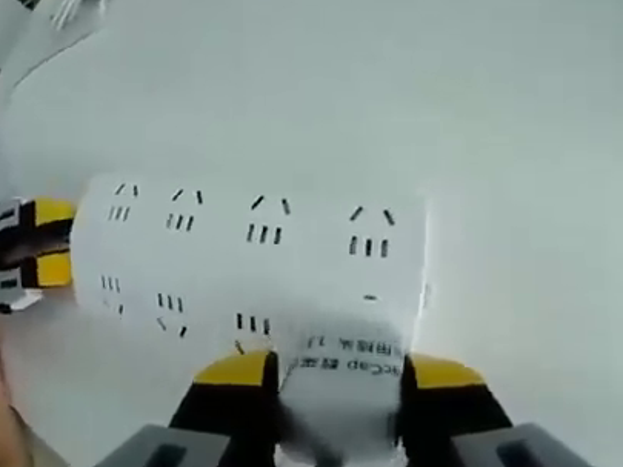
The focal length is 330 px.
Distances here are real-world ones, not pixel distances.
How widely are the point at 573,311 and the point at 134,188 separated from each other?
259 millimetres

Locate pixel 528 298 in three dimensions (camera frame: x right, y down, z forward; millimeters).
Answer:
(112, 36, 140)

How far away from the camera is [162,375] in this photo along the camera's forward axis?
0.18 metres

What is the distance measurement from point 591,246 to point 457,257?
0.09m

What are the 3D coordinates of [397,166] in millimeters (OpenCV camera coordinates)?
(44, -34, 161)

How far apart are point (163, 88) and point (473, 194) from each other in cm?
21.2

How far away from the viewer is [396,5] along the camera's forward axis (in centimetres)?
17.0

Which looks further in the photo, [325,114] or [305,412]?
[325,114]

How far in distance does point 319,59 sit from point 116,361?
24.1cm

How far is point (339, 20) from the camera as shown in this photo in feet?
0.58

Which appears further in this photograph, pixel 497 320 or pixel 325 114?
pixel 325 114

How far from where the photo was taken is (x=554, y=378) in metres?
0.13

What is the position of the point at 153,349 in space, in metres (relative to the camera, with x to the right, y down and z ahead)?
(-0.101, 0.074, 0.180)

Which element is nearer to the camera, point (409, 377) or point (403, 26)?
point (409, 377)

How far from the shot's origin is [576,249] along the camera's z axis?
0.14 metres

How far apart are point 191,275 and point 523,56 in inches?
9.16

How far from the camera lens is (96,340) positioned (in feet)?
0.63

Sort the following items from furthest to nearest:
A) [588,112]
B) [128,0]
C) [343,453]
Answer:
[128,0], [588,112], [343,453]

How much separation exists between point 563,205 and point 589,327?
75 millimetres

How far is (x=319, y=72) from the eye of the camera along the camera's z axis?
6.87 inches

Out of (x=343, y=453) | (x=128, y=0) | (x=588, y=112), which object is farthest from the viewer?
(x=128, y=0)

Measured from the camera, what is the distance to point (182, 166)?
186 millimetres

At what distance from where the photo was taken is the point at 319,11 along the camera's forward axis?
0.18 m
